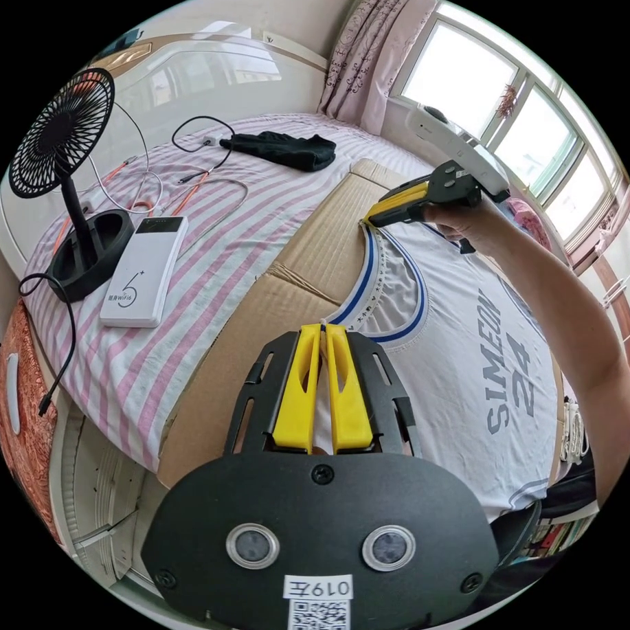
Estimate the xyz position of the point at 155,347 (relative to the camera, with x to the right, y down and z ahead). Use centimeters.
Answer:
(-22.2, 4.3, 21.2)

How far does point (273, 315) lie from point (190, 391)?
0.480 feet

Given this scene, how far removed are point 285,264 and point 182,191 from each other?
38.5 centimetres

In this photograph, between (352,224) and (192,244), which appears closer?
(192,244)

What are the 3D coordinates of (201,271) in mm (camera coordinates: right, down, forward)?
(-195, -78, 296)

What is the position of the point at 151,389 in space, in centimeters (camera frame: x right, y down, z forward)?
(-21.1, 9.2, 18.3)

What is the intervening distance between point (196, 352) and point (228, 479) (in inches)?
9.09

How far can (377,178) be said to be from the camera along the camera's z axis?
0.662 meters

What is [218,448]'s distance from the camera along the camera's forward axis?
169mm

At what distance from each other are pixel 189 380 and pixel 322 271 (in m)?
0.262

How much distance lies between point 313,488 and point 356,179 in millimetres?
793

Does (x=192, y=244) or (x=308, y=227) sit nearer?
(x=192, y=244)

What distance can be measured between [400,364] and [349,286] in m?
0.151

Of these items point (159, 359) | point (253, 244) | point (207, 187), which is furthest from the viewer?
point (207, 187)

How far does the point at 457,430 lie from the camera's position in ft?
0.781

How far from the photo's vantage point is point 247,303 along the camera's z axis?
26.1cm

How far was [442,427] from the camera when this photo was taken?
0.773 feet

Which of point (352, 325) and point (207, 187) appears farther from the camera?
point (207, 187)

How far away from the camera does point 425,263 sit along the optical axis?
0.424 m

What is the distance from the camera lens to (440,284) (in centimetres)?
40.3

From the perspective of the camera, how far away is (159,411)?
17.5 centimetres

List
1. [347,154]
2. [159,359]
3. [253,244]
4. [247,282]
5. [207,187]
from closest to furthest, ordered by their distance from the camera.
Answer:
[159,359]
[247,282]
[253,244]
[207,187]
[347,154]

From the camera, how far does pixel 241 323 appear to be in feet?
0.806
